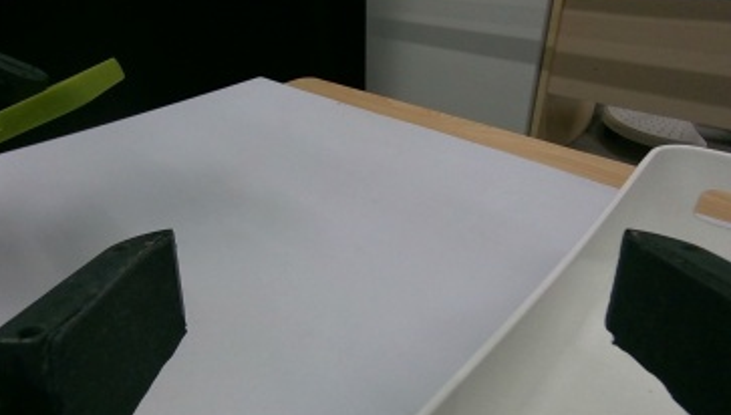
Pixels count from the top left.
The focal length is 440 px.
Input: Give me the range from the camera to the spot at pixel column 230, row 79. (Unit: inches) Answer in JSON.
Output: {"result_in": 48.8}
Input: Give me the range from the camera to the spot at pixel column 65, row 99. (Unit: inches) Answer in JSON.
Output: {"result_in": 9.2}
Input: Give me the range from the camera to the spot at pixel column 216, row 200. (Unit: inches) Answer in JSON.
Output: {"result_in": 15.8}
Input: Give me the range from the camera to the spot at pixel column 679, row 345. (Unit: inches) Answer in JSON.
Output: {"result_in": 3.1}
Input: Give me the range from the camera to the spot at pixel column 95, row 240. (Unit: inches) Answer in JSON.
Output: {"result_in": 14.0}
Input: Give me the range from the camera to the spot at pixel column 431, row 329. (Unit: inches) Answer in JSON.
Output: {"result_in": 10.6}
